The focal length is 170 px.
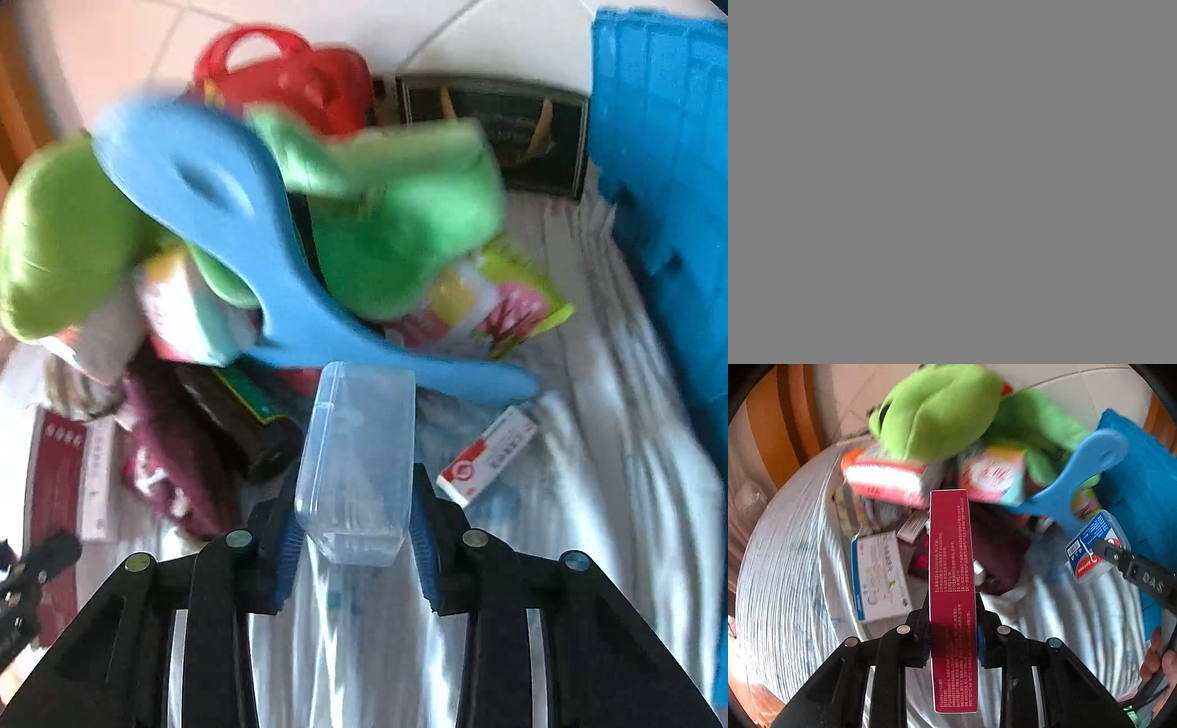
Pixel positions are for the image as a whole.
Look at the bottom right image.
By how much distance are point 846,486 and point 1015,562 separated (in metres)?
0.26

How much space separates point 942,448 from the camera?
0.13m

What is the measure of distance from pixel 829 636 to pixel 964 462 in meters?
0.28

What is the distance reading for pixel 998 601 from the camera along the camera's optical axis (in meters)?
0.20

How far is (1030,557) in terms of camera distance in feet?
0.79

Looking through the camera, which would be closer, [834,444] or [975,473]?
[975,473]

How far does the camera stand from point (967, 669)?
7.5cm

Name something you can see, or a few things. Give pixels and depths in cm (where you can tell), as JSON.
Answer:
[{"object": "white box", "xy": [881, 579], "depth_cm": 19.8}, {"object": "white cloth", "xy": [792, 577]}]

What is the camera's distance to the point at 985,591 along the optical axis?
20.2cm

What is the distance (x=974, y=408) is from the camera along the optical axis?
0.10 m

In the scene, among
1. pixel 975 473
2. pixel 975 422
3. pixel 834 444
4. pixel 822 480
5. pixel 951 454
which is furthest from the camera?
pixel 834 444

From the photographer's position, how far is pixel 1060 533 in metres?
0.27

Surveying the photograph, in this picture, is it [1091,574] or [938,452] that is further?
[1091,574]

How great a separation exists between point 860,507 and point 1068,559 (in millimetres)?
334

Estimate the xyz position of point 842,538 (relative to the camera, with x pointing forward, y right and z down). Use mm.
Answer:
(217, -160, -21)

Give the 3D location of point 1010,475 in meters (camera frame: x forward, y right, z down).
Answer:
(0.180, 0.069, -0.091)

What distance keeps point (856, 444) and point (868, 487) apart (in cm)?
36.5

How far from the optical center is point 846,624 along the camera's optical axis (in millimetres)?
170
